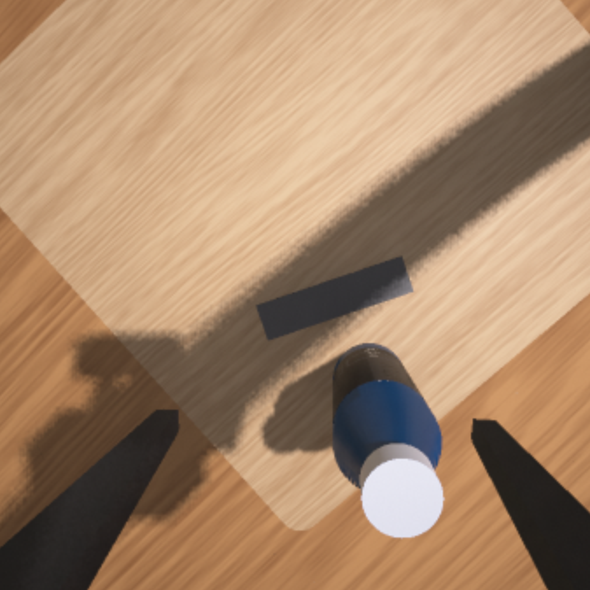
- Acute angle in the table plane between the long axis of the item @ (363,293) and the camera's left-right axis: 19°
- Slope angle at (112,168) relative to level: 0°
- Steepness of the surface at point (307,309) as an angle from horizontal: 0°
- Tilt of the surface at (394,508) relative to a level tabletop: 0°
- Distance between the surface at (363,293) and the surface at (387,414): 12.5 centimetres
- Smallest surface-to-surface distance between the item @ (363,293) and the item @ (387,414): 2.4 centimetres
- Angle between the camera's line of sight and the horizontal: 83°
